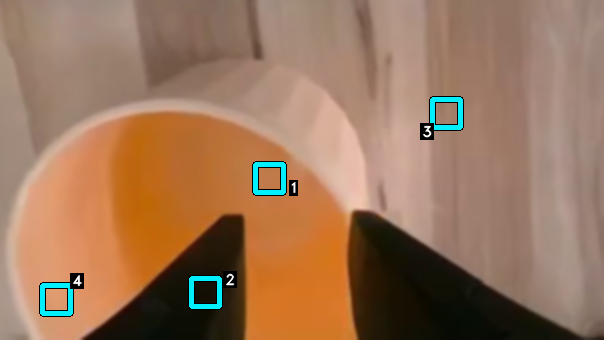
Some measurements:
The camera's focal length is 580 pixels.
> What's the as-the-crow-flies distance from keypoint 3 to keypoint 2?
14.7 cm.
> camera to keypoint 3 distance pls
20.2 cm.
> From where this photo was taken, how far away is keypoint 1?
20.8 cm.
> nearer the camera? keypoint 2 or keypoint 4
Keypoint 2.
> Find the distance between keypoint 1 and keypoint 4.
8.9 cm.
